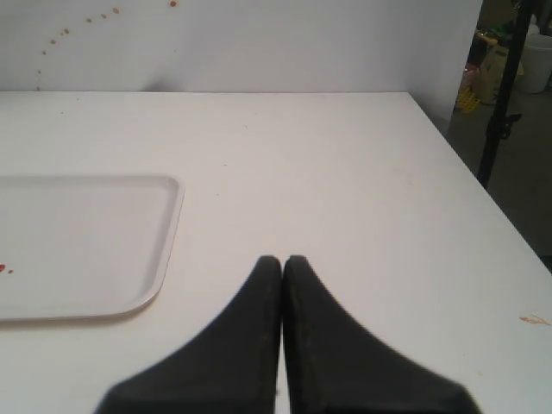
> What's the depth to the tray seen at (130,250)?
392 mm
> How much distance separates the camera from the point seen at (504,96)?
760 mm
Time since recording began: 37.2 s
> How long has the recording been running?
37.2 seconds
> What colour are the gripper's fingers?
The gripper's fingers are black.
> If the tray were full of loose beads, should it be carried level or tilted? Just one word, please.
Level
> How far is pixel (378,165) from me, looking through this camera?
531 mm
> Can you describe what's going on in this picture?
A dark two-fingered gripper points toward a mostly bare white work surface with a shallow pale tray on the left. A white panel with a few reddish-brown spots stands along the back. On the right, past the edge of the surface, there is a dark pole with some clutter behind it.
